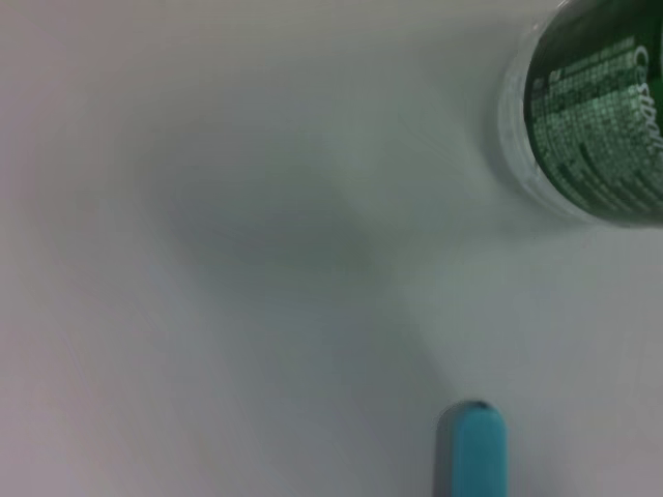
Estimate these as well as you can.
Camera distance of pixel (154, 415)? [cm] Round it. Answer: 18 centimetres
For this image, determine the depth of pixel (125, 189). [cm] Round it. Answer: 17 centimetres
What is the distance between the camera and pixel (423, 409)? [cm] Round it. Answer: 18 centimetres
